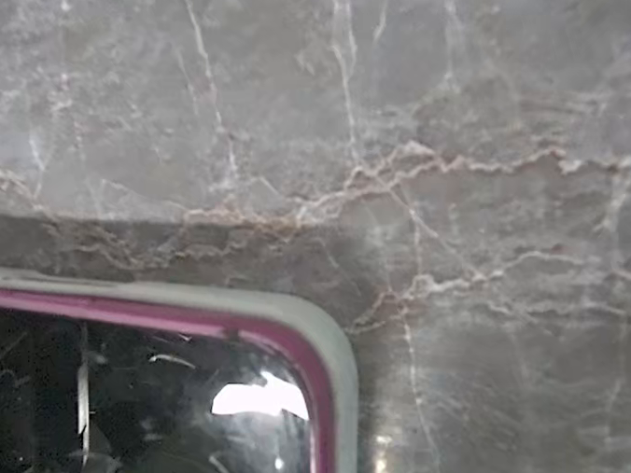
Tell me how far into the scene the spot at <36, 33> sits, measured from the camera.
The spot at <36, 33> sits about 11.8 centimeters away.
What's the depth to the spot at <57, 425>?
That's 11.7 centimeters.
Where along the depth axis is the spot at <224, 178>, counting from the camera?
Maybe 11.0 centimeters.
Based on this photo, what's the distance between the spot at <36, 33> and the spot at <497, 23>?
7.8 centimeters
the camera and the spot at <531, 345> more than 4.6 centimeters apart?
Yes
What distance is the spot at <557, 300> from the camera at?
About 9.5 centimeters from the camera.
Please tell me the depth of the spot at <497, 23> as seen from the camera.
Around 9.2 centimeters.
